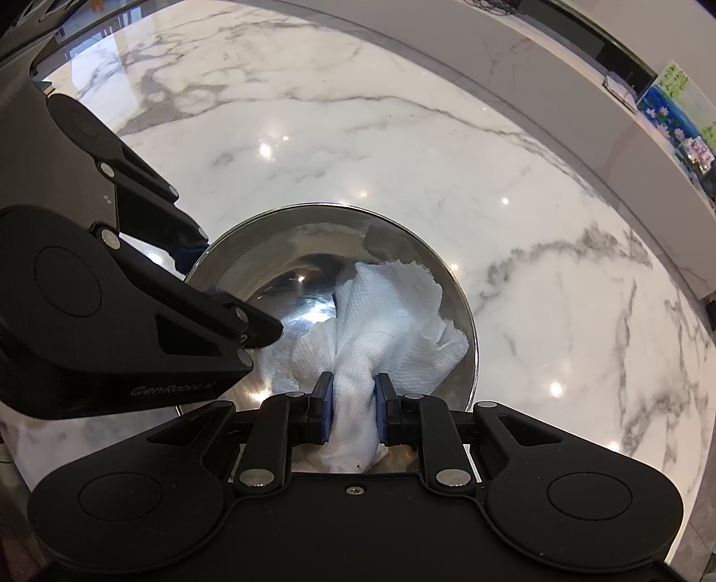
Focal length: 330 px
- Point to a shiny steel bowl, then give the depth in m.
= x=313, y=232, 0.147 meters
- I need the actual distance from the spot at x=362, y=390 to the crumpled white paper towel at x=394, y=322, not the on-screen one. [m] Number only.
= 0.034
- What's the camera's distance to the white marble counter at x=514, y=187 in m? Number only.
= 0.283
